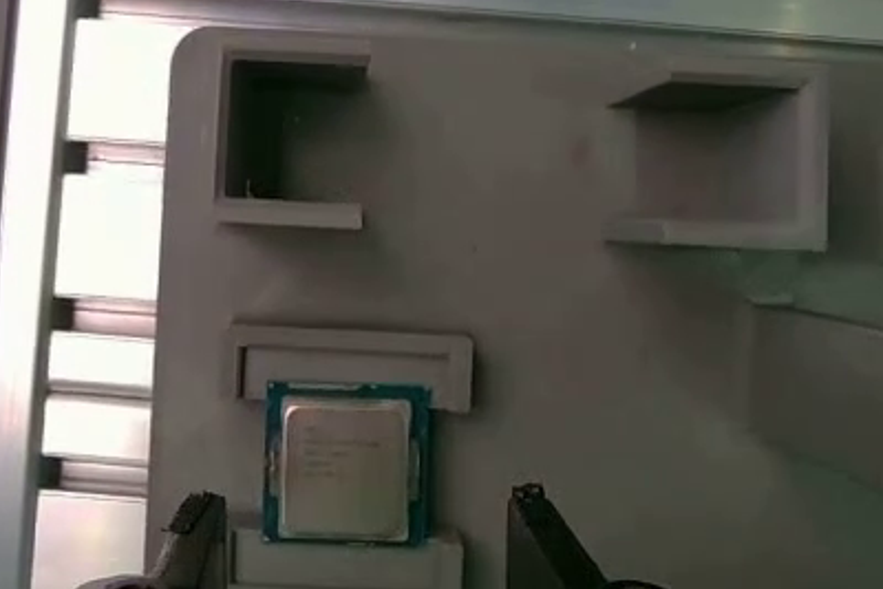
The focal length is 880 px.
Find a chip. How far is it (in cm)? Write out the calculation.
Position in the image: (345, 477)
Edge pixels: (268, 461), (425, 465)
Apparent size = sqrt((425 - 268)^2 + (465 - 461)^2) = 157 px
Physical size ≈ 3.6 cm
Distance = focal length * physical size / apparent size = 880 * 3.6 / 157 = 20.2 cm
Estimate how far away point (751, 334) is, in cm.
21.0
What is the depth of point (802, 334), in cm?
18.7
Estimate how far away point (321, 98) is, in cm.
21.4
